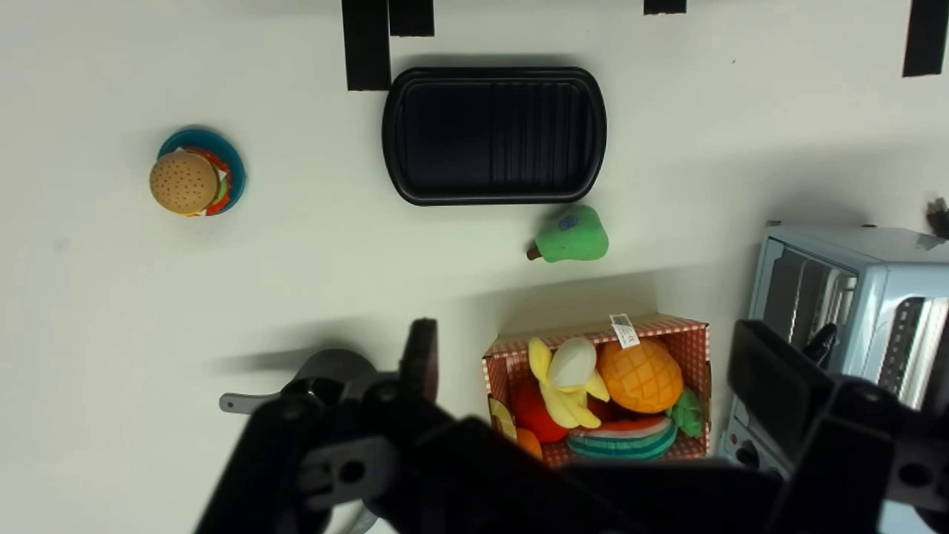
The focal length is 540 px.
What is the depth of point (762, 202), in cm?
70.0
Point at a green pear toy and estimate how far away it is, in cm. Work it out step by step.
Location: (571, 235)
Edge pixels: (536, 235), (605, 231)
Size in pixels = √((605 − 536)² + (235 − 231)²) = 69 px
Physical size ≈ 8.3 cm
Distance from the camera = focal length × physical size / size in pixels = 540 × 8.3 / 69 = 65.0 cm
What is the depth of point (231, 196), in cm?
63.1
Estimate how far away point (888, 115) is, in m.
0.68
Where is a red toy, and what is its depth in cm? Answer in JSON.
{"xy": [534, 423], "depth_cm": 66.6}
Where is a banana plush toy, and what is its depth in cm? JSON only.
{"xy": [561, 400], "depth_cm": 61.4}
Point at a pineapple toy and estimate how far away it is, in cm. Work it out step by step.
Location: (641, 373)
Edge pixels: (604, 381), (682, 372)
Size in pixels = √((682 − 604)² + (381 − 372)²) = 79 px
Physical size ≈ 9.0 cm
Distance from the camera = focal length × physical size / size in pixels = 540 × 9.0 / 79 = 61.5 cm
